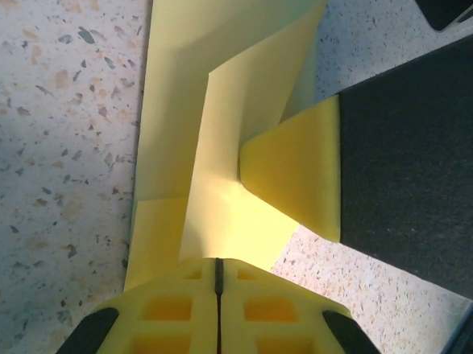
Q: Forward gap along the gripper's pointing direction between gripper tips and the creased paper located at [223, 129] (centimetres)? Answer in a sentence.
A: The gripper's remaining advance to be level with the creased paper located at [223, 129] is 3.2 centimetres.
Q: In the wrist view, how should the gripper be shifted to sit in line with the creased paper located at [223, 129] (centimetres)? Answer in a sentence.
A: Pointing the fingers straight at the creased paper located at [223, 129] calls for a shift of 0.1 centimetres right and 3.4 centimetres up.
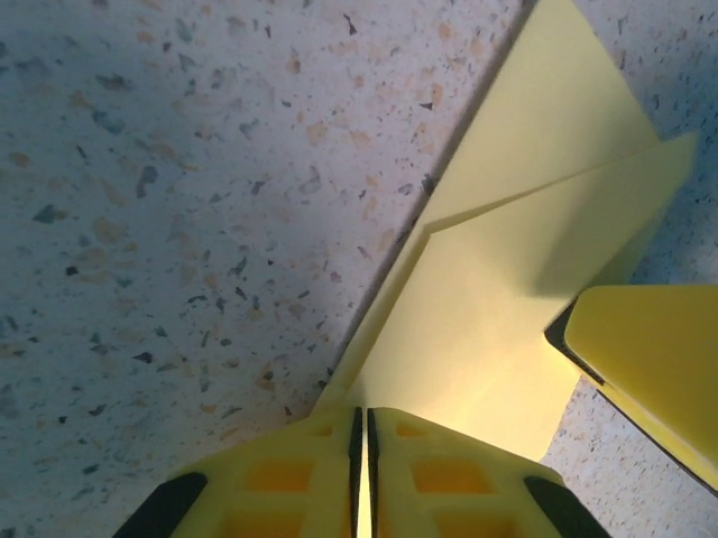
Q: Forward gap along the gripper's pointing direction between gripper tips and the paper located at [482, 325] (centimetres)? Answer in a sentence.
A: The gripper's remaining advance to be level with the paper located at [482, 325] is 2.5 centimetres.
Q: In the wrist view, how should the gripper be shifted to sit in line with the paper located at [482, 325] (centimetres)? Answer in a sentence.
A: Pointing the fingers straight at the paper located at [482, 325] calls for a shift of 3.0 centimetres right and 1.0 centimetres up.
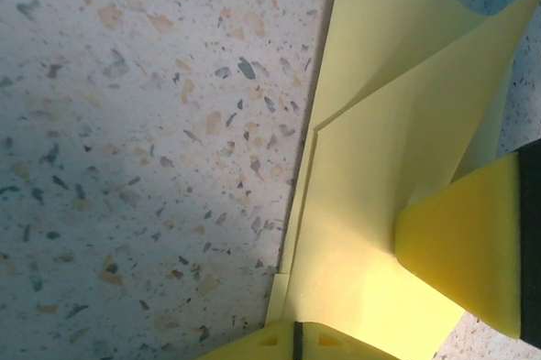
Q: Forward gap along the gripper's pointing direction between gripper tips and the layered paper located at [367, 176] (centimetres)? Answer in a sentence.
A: The gripper's remaining advance to be level with the layered paper located at [367, 176] is 2.8 centimetres.
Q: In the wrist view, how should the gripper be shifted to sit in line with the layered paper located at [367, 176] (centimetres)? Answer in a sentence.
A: Pointing the fingers straight at the layered paper located at [367, 176] calls for a shift of 1.9 centimetres right and 3.5 centimetres up.
